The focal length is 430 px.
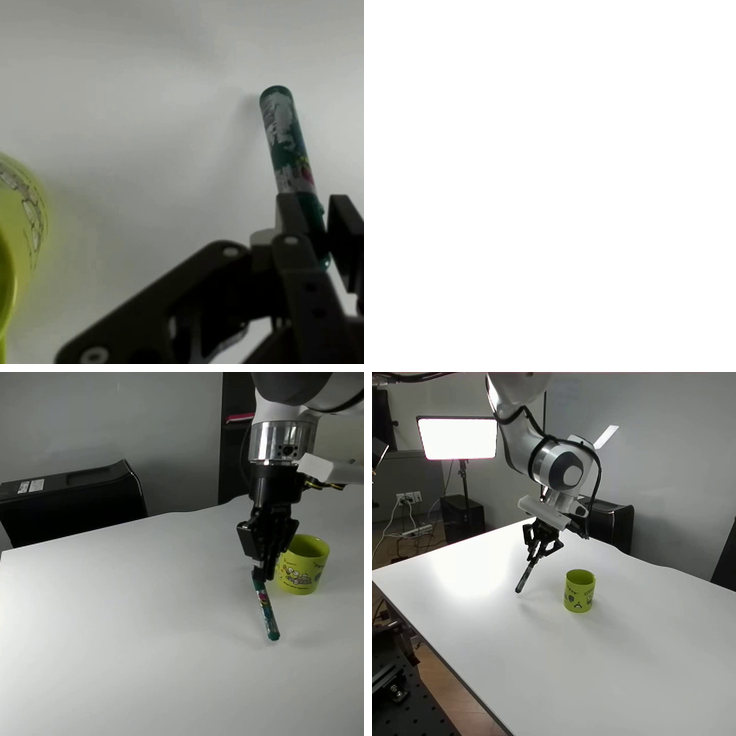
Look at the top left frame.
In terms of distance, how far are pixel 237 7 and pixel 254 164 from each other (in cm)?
9.5

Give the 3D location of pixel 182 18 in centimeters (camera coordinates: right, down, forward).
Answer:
(0.1, -9.5, 24.9)

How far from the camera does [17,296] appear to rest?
165 mm

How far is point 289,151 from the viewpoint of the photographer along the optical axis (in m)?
0.194

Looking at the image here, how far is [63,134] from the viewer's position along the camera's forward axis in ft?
0.813

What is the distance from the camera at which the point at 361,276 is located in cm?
13.2

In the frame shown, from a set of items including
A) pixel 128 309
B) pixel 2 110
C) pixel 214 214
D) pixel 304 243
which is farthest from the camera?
pixel 214 214

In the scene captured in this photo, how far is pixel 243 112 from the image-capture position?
261 mm

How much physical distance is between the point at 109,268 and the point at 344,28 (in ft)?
0.689

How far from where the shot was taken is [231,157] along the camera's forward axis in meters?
0.264

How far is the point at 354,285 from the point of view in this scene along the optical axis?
0.137 meters

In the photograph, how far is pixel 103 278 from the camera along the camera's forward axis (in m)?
0.263

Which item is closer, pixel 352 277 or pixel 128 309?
pixel 128 309

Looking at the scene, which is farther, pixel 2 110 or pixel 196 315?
pixel 2 110

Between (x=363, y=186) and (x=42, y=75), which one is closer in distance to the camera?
(x=42, y=75)

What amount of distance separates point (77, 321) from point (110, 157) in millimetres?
99

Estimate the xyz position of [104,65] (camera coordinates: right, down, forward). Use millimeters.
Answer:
(-43, -65, 246)

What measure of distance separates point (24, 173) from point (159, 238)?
83 millimetres

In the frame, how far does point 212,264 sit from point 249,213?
16.1 cm

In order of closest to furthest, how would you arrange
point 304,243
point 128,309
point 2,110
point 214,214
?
point 128,309
point 304,243
point 2,110
point 214,214

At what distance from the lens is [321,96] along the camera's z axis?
0.268 meters

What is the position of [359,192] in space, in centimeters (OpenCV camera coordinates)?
(12.1, 0.7, 28.1)
